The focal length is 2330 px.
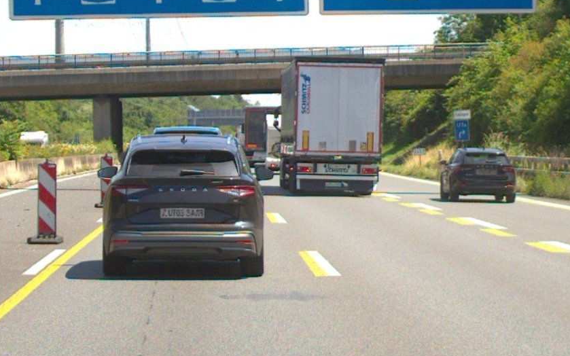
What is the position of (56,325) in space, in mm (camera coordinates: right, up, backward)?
(-1888, -1213, -19213)

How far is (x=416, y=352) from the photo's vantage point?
56.3 feet

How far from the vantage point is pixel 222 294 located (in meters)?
23.0

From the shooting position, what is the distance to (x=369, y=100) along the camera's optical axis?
6688 centimetres

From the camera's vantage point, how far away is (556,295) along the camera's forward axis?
23.7 meters

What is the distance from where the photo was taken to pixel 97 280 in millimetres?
25124

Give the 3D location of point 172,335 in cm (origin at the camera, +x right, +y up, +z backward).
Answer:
(-88, -123, -1830)

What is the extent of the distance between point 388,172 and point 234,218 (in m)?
42.2

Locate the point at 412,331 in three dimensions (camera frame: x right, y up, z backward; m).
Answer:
(1.04, -1.23, -18.87)

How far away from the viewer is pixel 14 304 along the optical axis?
21.5 meters

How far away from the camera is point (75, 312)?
68.5 feet

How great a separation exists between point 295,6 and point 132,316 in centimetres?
5271

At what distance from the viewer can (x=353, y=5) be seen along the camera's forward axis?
72467mm

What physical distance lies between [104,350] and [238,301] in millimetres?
4902

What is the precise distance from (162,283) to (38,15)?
48.2m

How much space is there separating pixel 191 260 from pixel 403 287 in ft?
8.36

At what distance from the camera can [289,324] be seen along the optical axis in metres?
19.5
